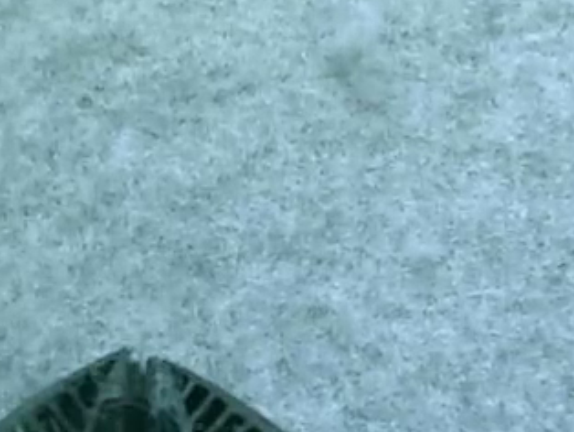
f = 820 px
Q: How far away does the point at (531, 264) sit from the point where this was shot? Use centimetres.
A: 18.9 centimeters
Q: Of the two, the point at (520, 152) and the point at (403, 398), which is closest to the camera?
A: The point at (403, 398)
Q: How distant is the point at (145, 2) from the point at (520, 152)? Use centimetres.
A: 9.9 centimeters
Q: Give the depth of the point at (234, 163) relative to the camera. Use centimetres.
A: 19.1 centimeters
